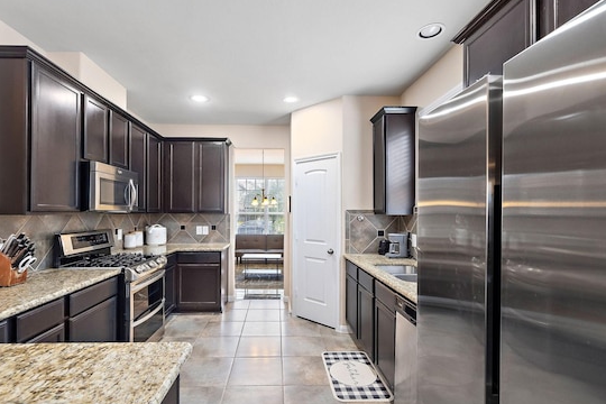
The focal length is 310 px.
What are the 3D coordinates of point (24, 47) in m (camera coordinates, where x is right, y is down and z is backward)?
(-1.75, -0.96, -1.86)

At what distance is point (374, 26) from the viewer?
7.73 ft

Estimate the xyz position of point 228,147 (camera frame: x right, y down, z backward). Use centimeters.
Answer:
(-116, -83, -473)

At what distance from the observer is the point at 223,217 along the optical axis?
4742 mm

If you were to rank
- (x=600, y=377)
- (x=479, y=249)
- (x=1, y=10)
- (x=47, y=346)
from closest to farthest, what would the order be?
(x=600, y=377) → (x=47, y=346) → (x=479, y=249) → (x=1, y=10)

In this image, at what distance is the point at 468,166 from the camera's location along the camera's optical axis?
1.19 metres

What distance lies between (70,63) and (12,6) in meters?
0.64

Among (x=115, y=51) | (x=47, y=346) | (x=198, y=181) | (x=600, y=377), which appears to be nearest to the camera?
(x=600, y=377)

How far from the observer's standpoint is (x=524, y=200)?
90 cm

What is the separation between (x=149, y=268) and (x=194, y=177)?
1.88 metres

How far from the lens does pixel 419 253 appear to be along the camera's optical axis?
1561 millimetres

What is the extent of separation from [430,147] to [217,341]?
2900 millimetres

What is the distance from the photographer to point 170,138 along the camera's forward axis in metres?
4.35

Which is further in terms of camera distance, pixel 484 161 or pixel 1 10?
pixel 1 10

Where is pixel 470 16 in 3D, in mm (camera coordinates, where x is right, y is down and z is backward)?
(1155, -1286, -2261)

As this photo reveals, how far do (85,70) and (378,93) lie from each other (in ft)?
9.85

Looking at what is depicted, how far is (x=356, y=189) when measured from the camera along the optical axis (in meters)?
3.71

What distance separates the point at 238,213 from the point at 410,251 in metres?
6.00

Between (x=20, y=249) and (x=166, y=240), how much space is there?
2705mm

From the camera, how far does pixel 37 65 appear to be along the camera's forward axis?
1953mm

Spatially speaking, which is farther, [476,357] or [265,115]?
[265,115]

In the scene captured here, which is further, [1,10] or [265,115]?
[265,115]

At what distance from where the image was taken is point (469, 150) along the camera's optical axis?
1.18 metres
